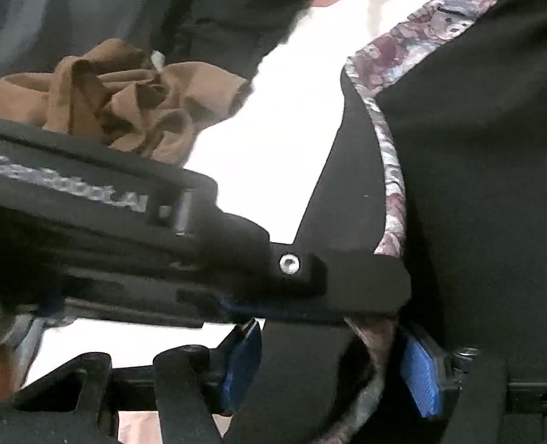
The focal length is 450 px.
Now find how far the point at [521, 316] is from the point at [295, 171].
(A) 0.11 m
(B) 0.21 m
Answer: B
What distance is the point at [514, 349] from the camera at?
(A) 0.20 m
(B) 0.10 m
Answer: A
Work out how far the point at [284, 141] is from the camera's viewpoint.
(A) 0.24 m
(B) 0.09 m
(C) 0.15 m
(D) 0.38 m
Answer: D
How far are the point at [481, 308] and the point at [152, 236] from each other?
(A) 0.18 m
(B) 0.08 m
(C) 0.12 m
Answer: A
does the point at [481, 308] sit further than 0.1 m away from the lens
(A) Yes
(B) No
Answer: A
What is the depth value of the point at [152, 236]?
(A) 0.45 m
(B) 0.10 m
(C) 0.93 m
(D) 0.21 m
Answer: B
